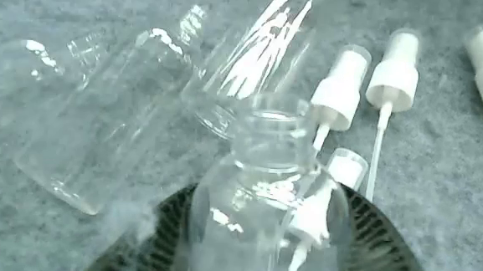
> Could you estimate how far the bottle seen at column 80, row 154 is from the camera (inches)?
That's 8 in.
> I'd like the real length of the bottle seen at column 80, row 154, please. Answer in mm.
It comes to about 122 mm.
